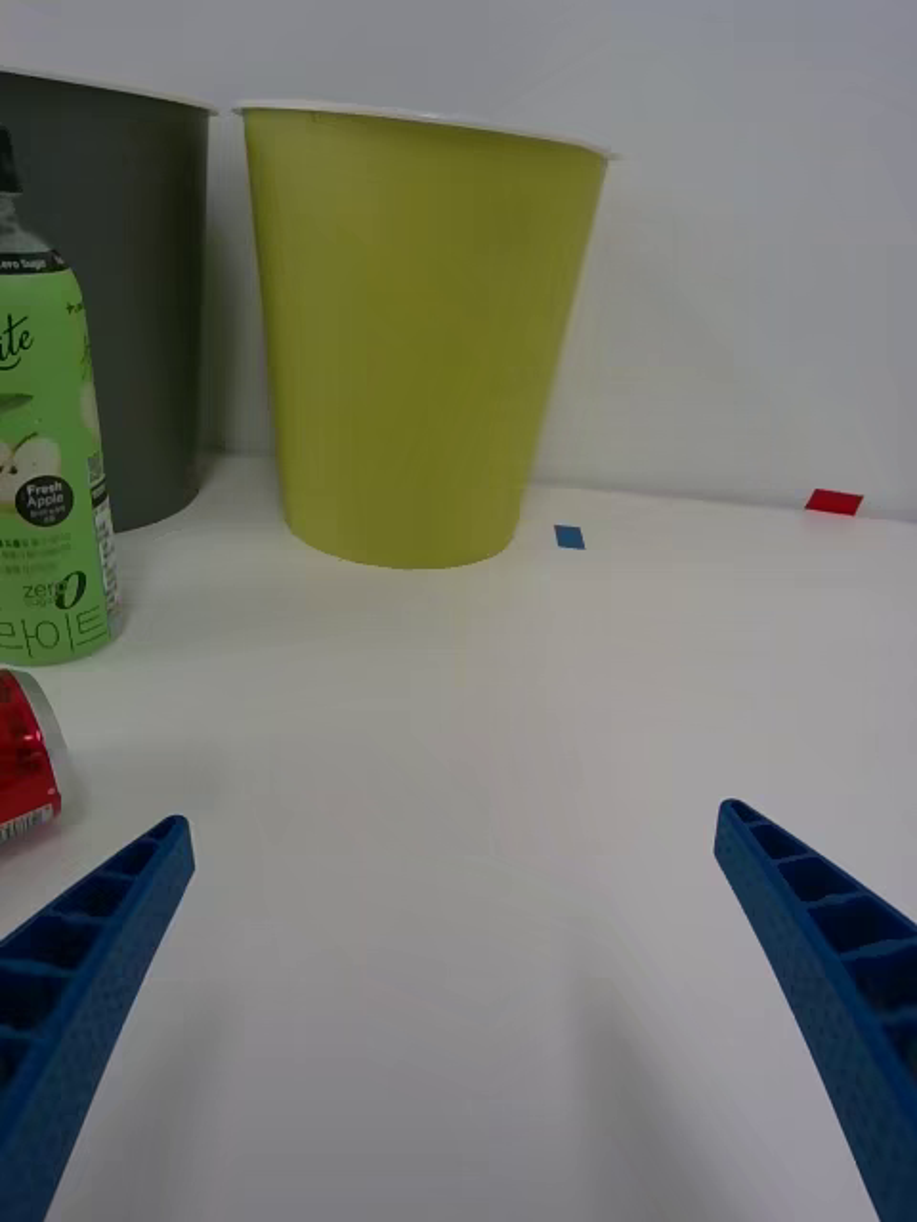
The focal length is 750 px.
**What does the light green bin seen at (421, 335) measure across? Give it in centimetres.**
17.0

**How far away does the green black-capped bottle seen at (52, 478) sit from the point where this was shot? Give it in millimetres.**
295

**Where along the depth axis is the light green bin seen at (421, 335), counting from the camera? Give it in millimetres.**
375

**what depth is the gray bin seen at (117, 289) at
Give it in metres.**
0.380

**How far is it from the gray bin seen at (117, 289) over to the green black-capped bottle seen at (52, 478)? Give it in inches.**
5.6

